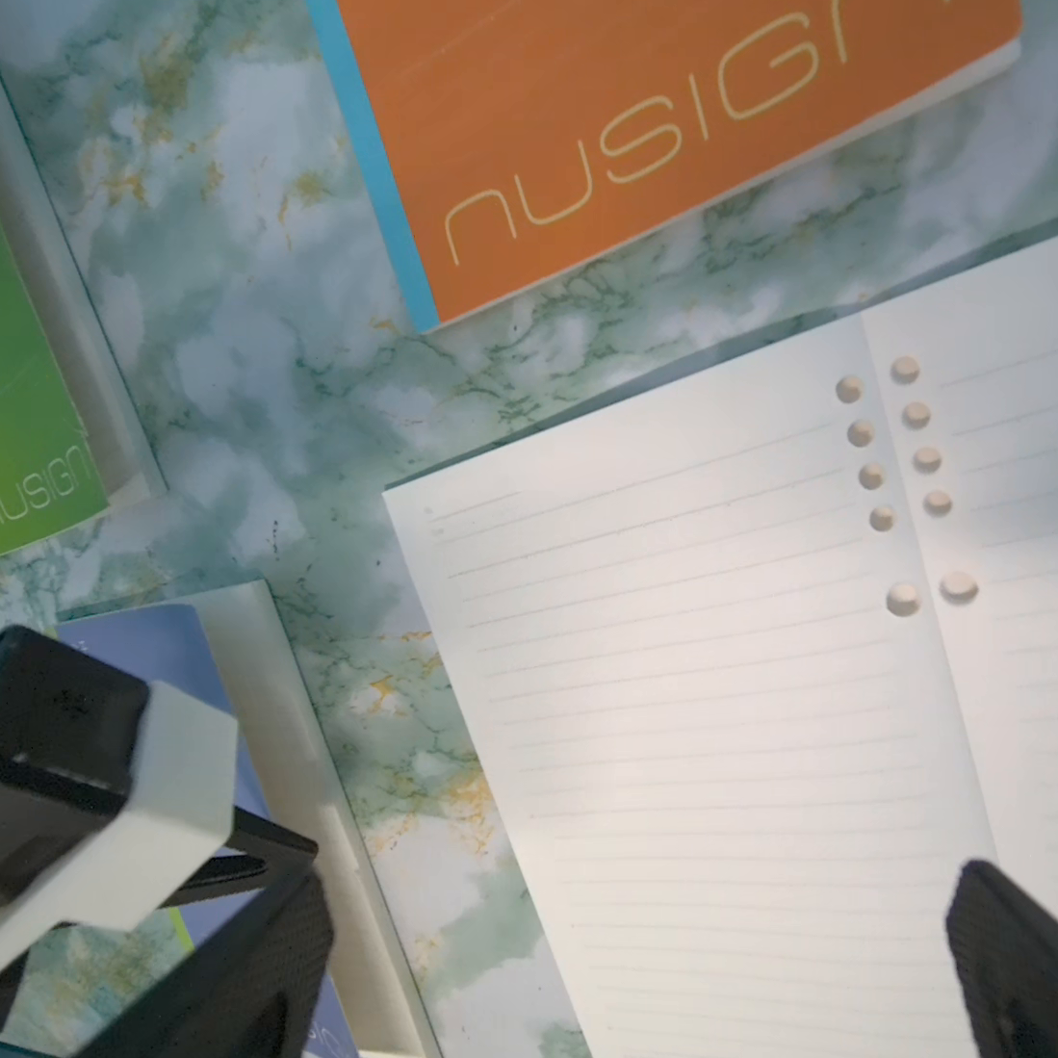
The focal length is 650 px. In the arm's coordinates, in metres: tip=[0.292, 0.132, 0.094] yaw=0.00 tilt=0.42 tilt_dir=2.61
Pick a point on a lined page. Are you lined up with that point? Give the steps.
Lined page: at (710, 714)
Spot straight below the gripper: (729, 658)
Offset right in the image ≈ -0.005 m
Offset up in the image ≈ -0.017 m
Image right, in the arm's axes = (cos(yaw), sin(yaw)) = (cos(0.00), sin(0.00)) = (1.000, 0.000)
Image up, in the arm's axes = (-sin(yaw), cos(yaw)) = (0.000, 1.000)
Move = offset right × image right + offset up × image up = -0.005 × (1.000, 0.000) + (-0.017) × (0.000, 1.000) = (-0.005, -0.017) m
Target = tip + move = (0.292, 0.132) + (-0.005, -0.017) = (0.287, 0.115) m
Distance to move = √((-0.005)² + (-0.017)²) = 0.018 m
Lined up (within 0.02 m)? 0.018 < 0.02, so yes
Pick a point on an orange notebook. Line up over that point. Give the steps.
Orange notebook: at (562, 104)
Spot straight below the gripper: (729, 658)
Offset right in the image ≈ -0.045 m
Offset up in the image ≈ 0.125 m
Image right, in the arm's axes = (cos(yaw), sin(yaw)) = (cos(0.00), sin(0.00)) = (1.000, 0.000)
Image up, in the arm's axes = (-sin(yaw), cos(yaw)) = (0.000, 1.000)
Move = offset right × image right + offset up × image up = -0.045 × (1.000, 0.000) + 0.125 × (0.000, 1.000) = (-0.045, 0.125) m
Target = tip + move = (0.292, 0.132) + (-0.045, 0.125) = (0.247, 0.257) m
Distance to move = √((-0.045)² + 0.125²) = 0.133 m
Lined up before the move (within 0.02 m)? 0.133 ≥ 0.02, so no
